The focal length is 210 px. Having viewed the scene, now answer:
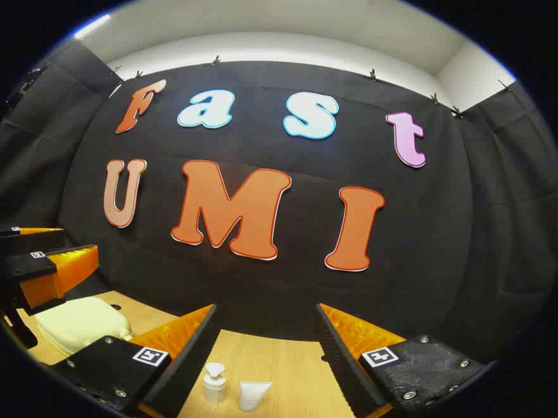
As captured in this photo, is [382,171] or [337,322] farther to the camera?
[382,171]

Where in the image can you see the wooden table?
(296, 370)

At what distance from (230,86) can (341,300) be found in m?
0.954

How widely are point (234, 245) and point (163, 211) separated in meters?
0.280

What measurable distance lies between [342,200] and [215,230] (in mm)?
398

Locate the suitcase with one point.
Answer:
[80,324]

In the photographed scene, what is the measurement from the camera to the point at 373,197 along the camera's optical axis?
0.571 meters

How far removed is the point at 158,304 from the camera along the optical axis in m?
0.612

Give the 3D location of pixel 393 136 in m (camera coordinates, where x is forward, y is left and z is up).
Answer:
(0.573, -0.396, 0.287)

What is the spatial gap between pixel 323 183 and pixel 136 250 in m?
0.712

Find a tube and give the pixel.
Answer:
(252, 394)

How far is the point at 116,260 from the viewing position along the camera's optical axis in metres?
0.608

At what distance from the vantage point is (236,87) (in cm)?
62.6

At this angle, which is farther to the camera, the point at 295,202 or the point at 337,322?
the point at 295,202

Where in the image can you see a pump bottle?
(213,382)

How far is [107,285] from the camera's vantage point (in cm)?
61.0

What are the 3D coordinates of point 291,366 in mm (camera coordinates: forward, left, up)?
(433, -50, -539)

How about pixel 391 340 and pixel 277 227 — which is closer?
pixel 391 340

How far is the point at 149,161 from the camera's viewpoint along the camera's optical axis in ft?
2.025

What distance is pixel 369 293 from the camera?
0.564m

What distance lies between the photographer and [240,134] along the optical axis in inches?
23.98
